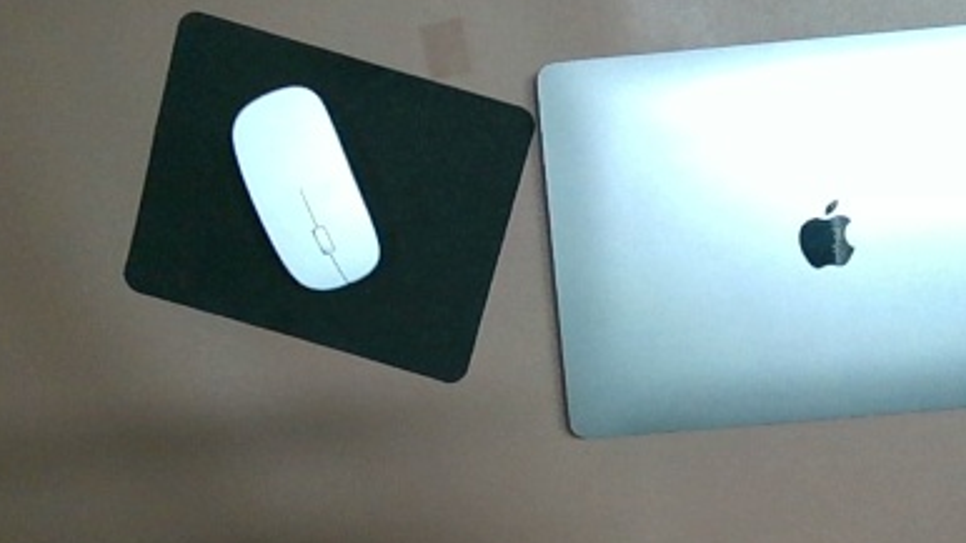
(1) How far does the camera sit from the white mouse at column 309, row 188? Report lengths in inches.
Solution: It's 20.8 in away.
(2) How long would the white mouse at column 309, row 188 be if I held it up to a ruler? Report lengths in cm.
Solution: Approximately 11.1 cm.
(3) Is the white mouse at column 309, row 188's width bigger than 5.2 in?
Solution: No
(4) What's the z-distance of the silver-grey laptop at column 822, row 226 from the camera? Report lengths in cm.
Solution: It's roughly 54.1 cm from the lens.
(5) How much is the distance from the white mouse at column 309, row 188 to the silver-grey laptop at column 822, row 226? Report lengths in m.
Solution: 0.284 m
